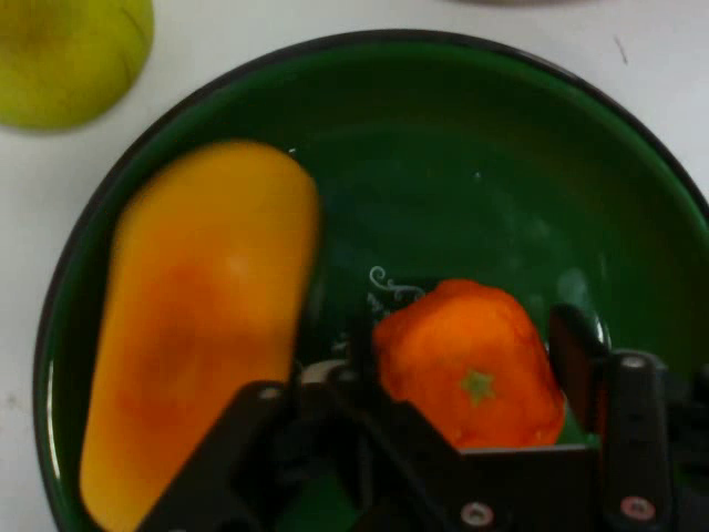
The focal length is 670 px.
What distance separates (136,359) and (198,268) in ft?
0.10

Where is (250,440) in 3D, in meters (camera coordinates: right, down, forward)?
(-0.019, 0.032, 0.121)

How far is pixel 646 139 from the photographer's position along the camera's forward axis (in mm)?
220

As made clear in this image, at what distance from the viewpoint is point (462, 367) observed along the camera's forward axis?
17.8cm

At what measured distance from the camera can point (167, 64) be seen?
0.24m

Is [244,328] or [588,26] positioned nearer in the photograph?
[244,328]

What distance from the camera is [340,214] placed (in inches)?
9.37

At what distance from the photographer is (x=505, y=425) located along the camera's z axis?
17.3 cm

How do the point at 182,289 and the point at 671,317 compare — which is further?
the point at 671,317

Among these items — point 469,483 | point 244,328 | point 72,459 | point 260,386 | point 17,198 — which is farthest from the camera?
point 17,198

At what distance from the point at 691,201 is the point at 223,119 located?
5.96 inches

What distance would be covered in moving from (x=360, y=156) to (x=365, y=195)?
0.045ft

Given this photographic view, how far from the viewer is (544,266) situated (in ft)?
0.77

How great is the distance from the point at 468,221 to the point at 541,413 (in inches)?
3.22

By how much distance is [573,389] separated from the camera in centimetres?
16.5

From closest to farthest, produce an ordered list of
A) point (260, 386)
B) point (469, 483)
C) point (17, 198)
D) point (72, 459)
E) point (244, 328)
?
point (469, 483), point (260, 386), point (244, 328), point (72, 459), point (17, 198)

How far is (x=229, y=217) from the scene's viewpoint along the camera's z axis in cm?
19.3

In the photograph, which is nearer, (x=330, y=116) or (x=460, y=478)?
(x=460, y=478)

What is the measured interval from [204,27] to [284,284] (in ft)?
0.35

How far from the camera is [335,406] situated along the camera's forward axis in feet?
0.45

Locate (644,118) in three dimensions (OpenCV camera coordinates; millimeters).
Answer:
(101, -52, 237)

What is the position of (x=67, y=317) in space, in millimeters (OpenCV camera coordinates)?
(-90, 16, 212)

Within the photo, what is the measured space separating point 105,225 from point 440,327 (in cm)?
11.0
